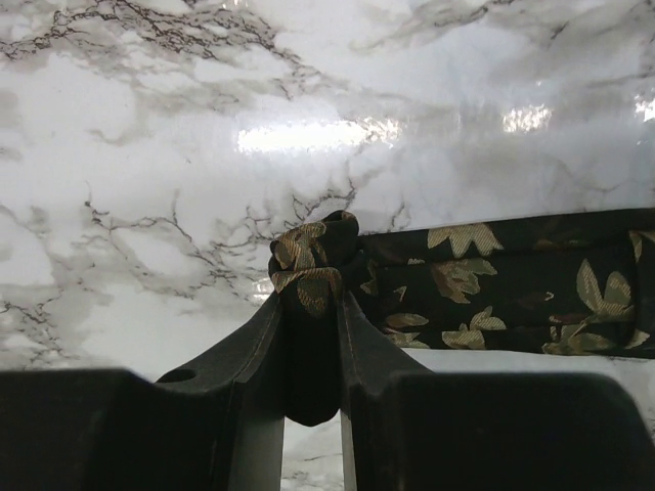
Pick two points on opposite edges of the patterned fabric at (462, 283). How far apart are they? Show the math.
Physical size ≈ 5.7 cm
Opposite edges: (462, 225), (462, 348)
Size in the image = 348 − 225 = 123 px
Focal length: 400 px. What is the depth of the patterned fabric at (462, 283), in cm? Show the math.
Depth = focal length × physical size ÷ size in the image = 400 × 5.7 ÷ 123 = 18.5 cm
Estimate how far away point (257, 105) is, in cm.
18.8
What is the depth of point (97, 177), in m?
0.213
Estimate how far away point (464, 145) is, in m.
0.174
